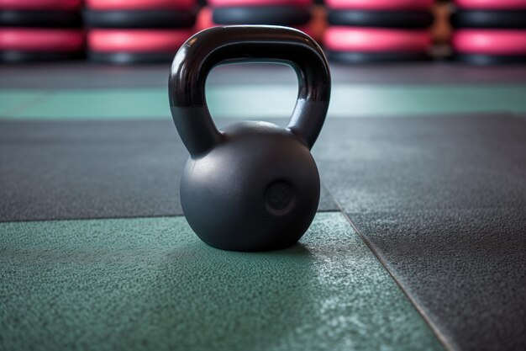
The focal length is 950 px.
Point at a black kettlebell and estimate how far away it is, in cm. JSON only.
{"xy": [249, 154], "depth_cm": 105.6}
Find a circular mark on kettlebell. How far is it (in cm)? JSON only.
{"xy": [279, 198], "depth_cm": 106.9}
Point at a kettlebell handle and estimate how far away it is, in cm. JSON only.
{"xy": [245, 52], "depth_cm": 106.2}
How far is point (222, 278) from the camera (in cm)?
102.6
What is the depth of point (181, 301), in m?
0.972
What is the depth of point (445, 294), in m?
0.982
